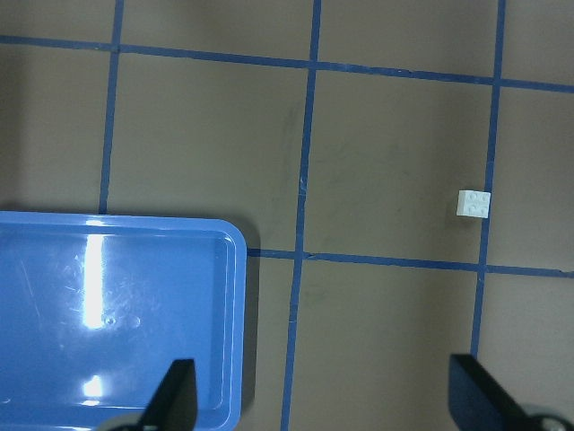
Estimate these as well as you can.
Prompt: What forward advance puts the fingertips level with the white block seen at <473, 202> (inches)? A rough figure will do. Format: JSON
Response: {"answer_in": 15}

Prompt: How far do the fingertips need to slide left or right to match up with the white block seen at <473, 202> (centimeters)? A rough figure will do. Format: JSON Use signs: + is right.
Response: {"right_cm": 22}

